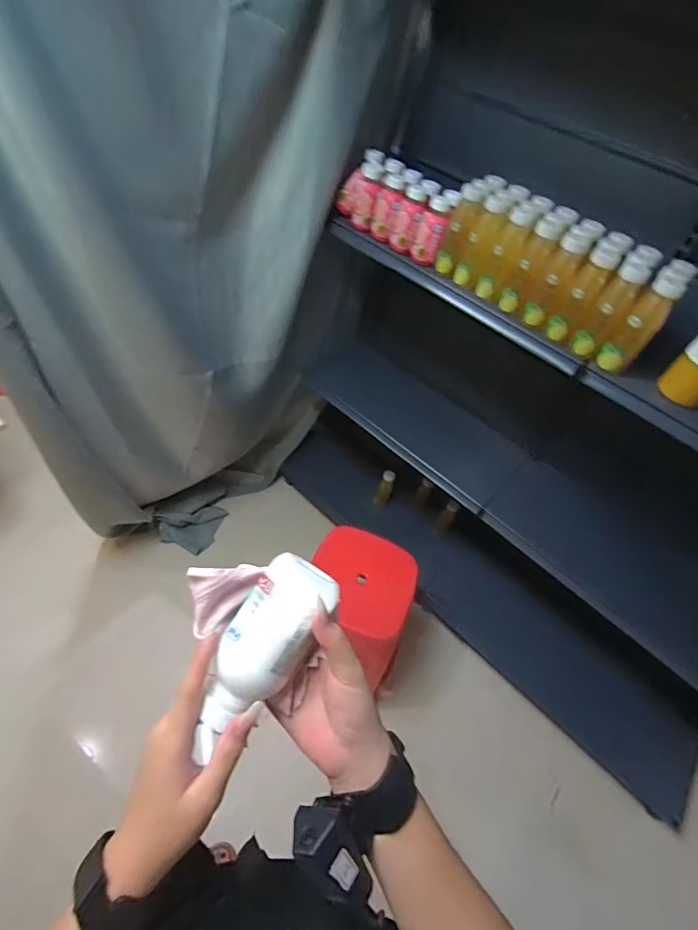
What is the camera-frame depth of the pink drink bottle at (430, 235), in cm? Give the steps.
Edge pixels: (443, 194), (417, 264)
Actual size across the line of sight ≈ 15.7 cm
Apparent size = √((443 - 417)² + (264 - 194)²) = 75 px
Focal length ≈ 430 px
Depth = focal length · actual size / apparent size = 430 · 15.7 / 75 = 90.0 cm
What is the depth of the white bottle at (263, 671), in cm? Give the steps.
Edge pixels: (309, 562), (199, 765)
Actual size across the line of sight ≈ 17.1 cm
Apparent size = √((309 - 199)² + (765 - 562)²) = 231 px
Depth = focal length · actual size / apparent size = 430 · 17.1 / 231 = 31.8 cm
